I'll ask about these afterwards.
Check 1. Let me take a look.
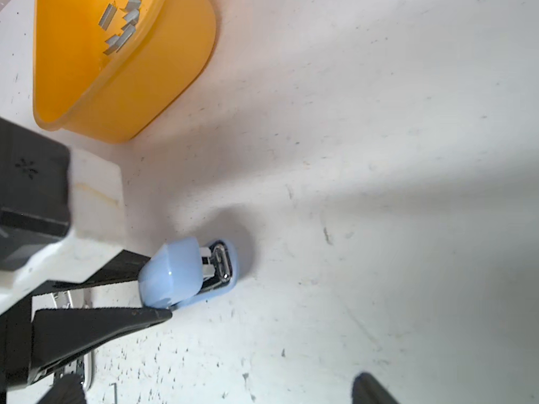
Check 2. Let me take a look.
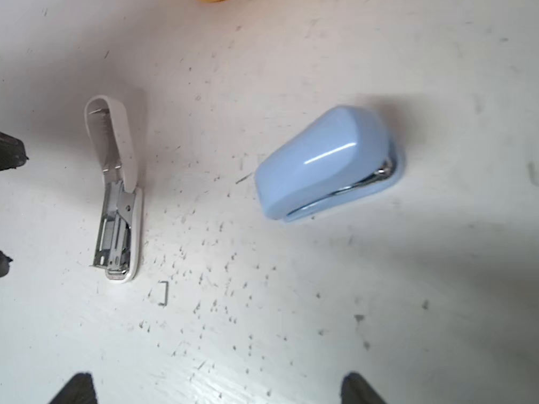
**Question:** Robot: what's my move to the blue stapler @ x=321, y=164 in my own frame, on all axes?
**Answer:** 4.2 centimetres to the right, 3.2 centimetres up and 6.4 centimetres forward.

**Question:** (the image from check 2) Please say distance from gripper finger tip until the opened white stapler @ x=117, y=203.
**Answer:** About 15.2 centimetres from the opened white stapler @ x=117, y=203.

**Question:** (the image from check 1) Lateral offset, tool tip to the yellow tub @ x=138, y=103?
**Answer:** 5.5 centimetres to the left, roughly.

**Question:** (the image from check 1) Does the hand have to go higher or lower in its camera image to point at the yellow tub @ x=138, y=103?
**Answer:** Up from the camera's view.

